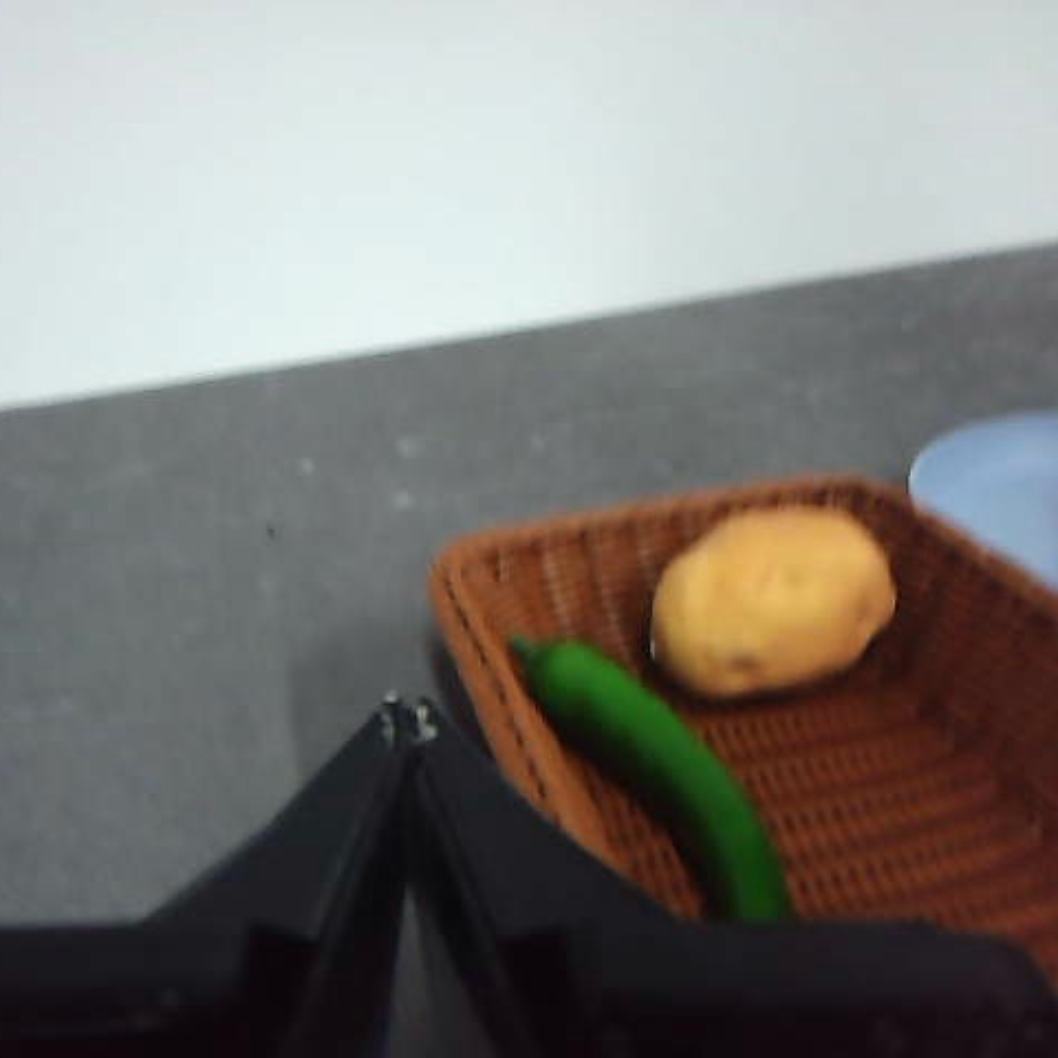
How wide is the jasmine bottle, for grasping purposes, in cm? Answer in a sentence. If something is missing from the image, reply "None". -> None
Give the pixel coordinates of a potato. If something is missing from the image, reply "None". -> (770, 602)
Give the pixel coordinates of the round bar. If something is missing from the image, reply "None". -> None
